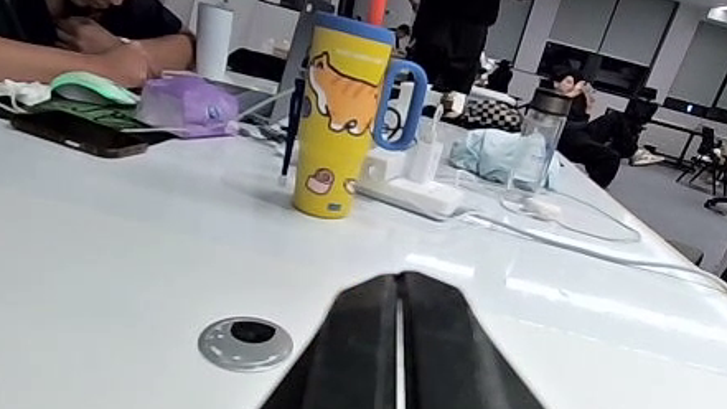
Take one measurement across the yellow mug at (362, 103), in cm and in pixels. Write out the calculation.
Physical span ≈ 19.8 cm
Opposite edges: (344, 216), (375, 27)
Apparent span = √((375 - 344)² + (216 - 27)²) = 192 px
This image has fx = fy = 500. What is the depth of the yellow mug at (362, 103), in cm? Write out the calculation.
Depth = focal length × physical span / apparent span = 500 × 19.8 / 192 = 51.6 cm
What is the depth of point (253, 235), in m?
0.474
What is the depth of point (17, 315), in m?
0.291
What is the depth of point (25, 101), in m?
0.674
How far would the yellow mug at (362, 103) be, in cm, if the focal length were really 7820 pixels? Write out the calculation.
Depth = focal length × physical span / apparent span = 7820 × 19.8 / 192 = 806.4 cm
